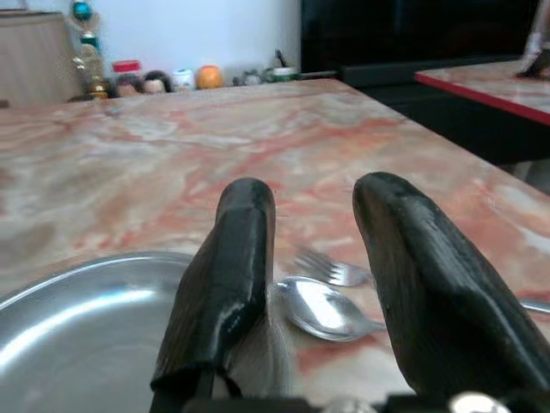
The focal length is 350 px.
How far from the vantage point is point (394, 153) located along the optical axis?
0.462 meters

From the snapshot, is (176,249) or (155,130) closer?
(176,249)

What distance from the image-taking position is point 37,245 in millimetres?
314

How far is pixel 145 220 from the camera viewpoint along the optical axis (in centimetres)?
34.2

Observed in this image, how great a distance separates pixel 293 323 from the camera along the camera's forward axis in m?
0.226

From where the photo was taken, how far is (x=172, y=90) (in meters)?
1.376

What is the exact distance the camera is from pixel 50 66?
1.076 metres

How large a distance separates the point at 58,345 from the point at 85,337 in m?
0.015

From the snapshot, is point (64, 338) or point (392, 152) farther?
point (392, 152)

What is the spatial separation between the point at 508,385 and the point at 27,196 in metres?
0.468

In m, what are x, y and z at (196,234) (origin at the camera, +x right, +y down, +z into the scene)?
(-0.072, 0.028, 0.318)

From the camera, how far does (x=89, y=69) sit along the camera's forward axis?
1.265 metres

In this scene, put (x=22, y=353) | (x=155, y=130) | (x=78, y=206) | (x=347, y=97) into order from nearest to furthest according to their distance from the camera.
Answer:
(x=22, y=353), (x=78, y=206), (x=155, y=130), (x=347, y=97)

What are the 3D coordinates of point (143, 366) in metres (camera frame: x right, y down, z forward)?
(-0.078, 0.096, 0.204)

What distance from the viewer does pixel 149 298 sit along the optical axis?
9.45 inches

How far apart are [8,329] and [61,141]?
427 millimetres

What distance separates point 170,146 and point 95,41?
107.3 cm

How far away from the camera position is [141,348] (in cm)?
21.3

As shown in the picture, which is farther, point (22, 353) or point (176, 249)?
point (176, 249)

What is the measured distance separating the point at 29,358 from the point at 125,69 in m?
1.213

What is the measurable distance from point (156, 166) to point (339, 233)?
266 mm

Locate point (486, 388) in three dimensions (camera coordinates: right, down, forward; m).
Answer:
(0.045, 0.039, 0.074)

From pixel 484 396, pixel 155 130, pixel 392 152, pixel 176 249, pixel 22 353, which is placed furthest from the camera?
pixel 155 130
